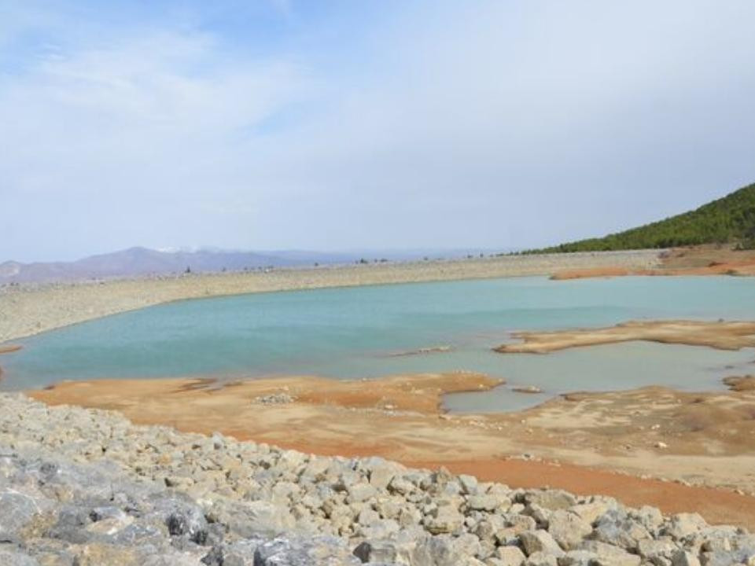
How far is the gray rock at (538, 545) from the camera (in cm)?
577.0
